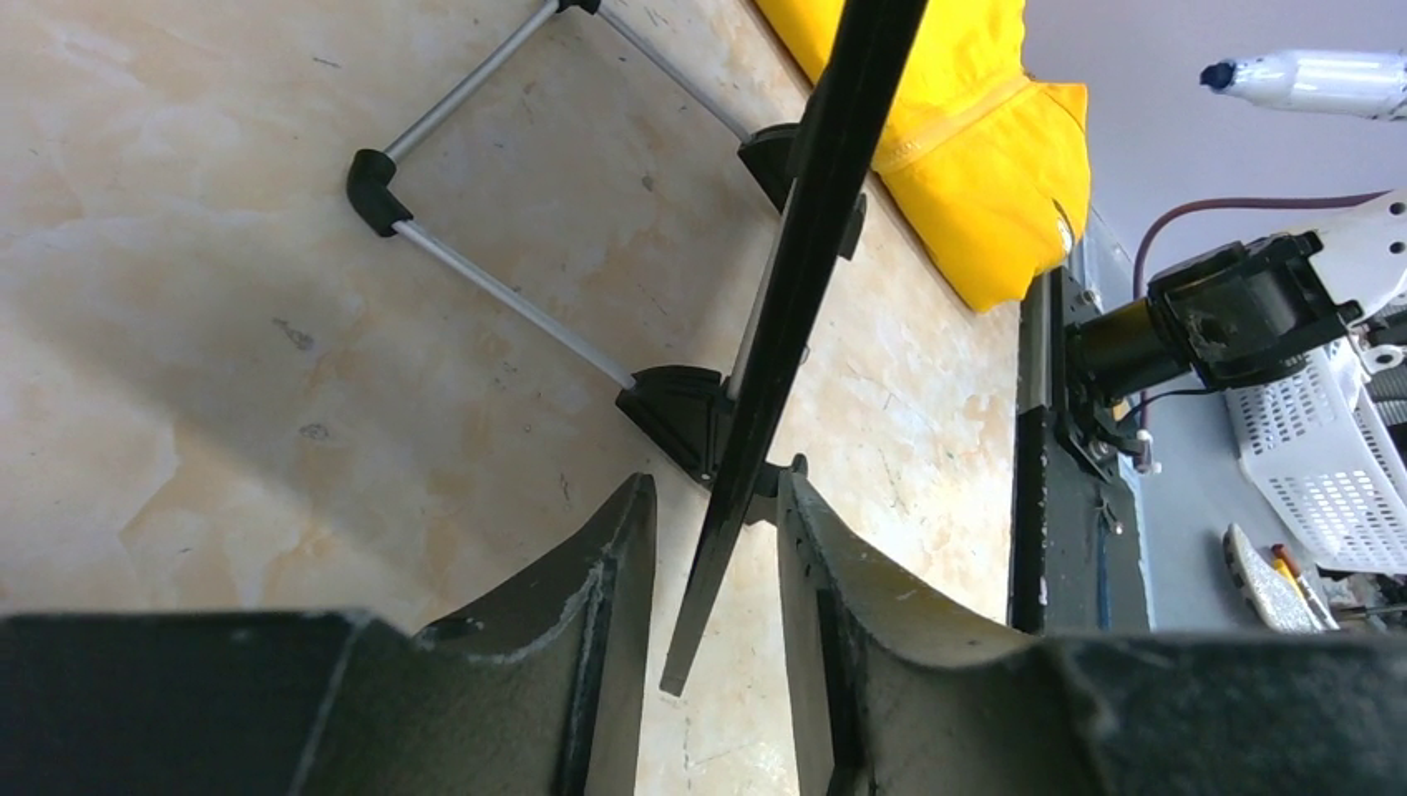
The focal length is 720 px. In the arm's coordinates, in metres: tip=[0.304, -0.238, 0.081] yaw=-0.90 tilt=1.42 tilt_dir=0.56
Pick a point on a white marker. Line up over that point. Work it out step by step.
White marker: at (1316, 82)
Going straight down, the gripper lands at: (560, 571)
Offset right in the image ≈ 0.025 m
Offset up in the image ≈ 0.031 m
Image right, in the arm's axes = (cos(yaw), sin(yaw)) = (cos(-0.90), sin(-0.90)) = (0.622, -0.783)
Image up, in the arm's axes = (-sin(yaw), cos(yaw)) = (0.783, 0.622)
Move = offset right · image right + offset up · image up = 0.025 · (0.622, -0.783) + 0.031 · (0.783, 0.622) = (0.040, 0.000) m
Target = tip + move = (0.304, -0.238) + (0.040, 0.000) = (0.344, -0.238) m
Distance to move = √(0.040² + 0.000²) = 0.040 m
Lined up before moving (within 0.02 m)? 0.040 ≥ 0.02, so no
